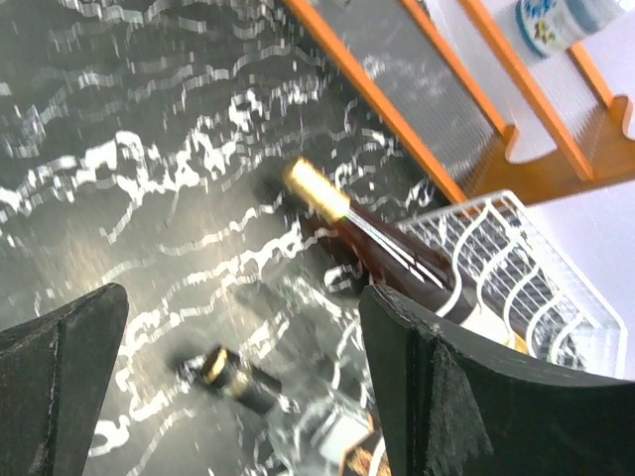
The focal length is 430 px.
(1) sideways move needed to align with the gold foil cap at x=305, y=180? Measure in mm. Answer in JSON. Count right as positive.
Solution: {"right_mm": 45}
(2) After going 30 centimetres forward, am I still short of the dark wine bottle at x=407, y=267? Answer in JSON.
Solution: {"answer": false}
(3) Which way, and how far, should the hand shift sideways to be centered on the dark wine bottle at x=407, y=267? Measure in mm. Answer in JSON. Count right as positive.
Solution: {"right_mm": 143}
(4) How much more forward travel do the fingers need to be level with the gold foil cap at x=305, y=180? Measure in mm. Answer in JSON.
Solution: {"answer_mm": 205}
